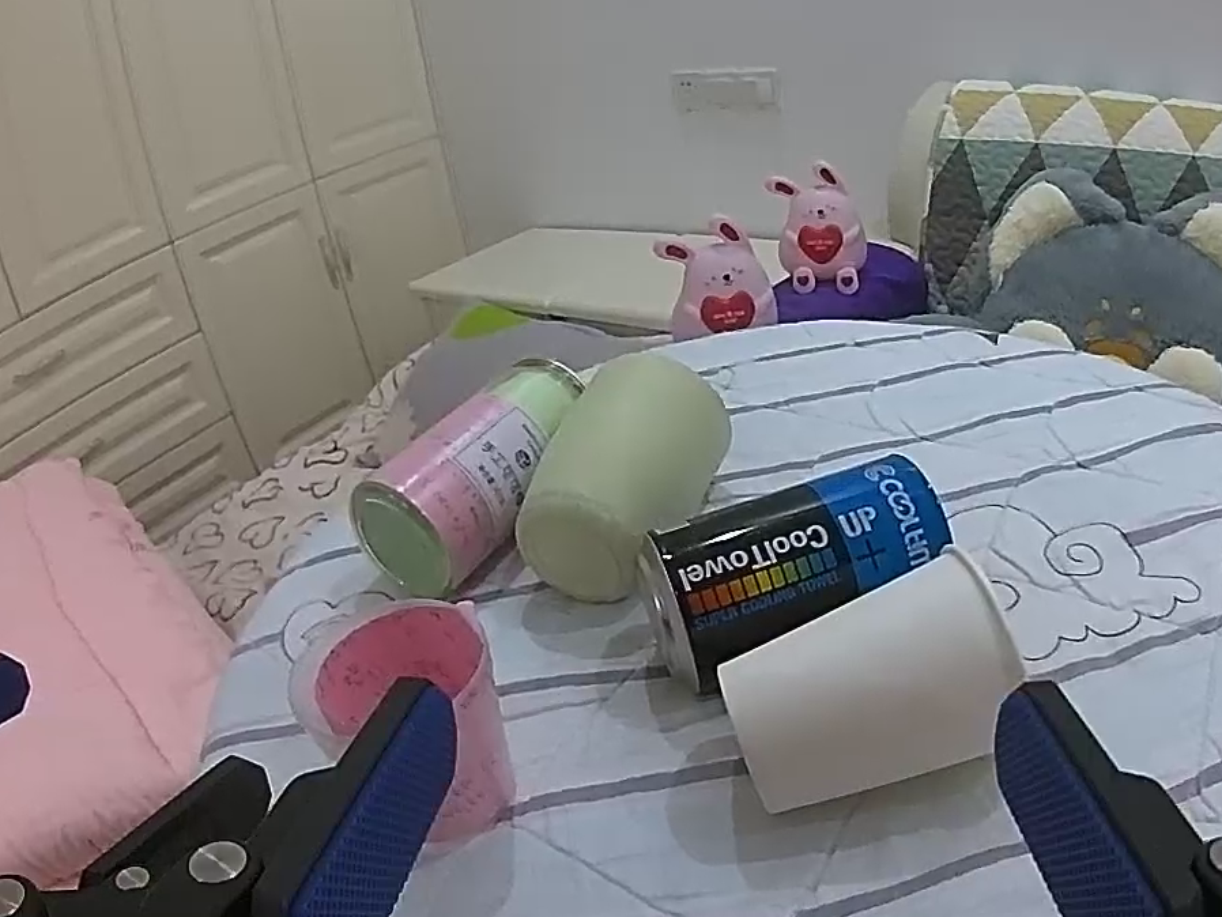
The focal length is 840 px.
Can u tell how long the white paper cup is 8.6 cm
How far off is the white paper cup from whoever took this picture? 23.8 cm
